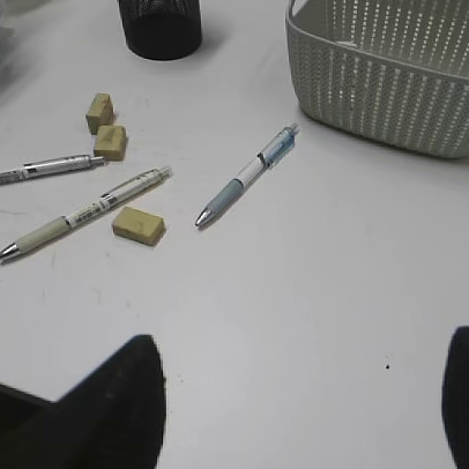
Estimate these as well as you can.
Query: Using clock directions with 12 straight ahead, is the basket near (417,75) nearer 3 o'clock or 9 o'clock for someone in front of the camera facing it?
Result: 9 o'clock.
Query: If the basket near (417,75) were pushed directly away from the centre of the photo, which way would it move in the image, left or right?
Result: Right.
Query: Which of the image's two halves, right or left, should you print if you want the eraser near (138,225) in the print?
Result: Left.
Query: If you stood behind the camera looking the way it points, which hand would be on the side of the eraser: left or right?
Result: Left.
